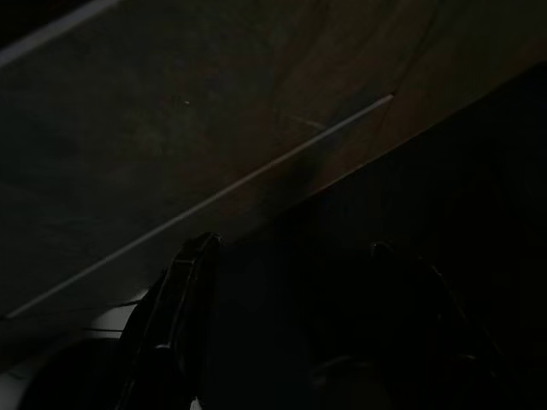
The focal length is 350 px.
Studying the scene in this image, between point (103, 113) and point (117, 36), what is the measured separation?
0.163 feet

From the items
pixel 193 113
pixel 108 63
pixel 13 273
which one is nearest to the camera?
pixel 108 63

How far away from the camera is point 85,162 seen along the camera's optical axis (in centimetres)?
22.0

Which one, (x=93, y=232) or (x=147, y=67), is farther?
(x=93, y=232)

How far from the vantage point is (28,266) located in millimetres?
302

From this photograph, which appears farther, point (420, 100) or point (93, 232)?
point (420, 100)

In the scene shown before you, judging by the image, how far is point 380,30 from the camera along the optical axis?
0.27 m

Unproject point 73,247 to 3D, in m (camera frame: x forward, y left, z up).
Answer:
(0.313, 0.183, -0.041)

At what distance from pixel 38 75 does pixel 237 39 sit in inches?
4.00

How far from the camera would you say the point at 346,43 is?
259 millimetres

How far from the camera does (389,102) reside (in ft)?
1.36

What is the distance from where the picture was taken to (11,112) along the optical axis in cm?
16.2

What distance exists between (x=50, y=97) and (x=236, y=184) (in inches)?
9.39

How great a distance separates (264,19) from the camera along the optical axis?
0.638 ft

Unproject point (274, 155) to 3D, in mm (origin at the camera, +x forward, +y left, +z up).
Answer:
(375, 1, 51)

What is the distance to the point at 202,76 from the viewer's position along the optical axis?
208 mm

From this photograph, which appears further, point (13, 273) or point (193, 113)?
point (13, 273)

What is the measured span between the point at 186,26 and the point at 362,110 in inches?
10.43

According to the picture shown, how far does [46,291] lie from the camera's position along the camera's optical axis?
1.235 feet

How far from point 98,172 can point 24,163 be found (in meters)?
0.05

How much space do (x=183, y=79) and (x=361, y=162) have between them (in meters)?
0.47

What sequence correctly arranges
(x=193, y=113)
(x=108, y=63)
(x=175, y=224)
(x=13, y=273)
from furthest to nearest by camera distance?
(x=175, y=224), (x=13, y=273), (x=193, y=113), (x=108, y=63)

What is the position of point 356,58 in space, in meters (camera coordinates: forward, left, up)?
(0.285, -0.067, 0.119)
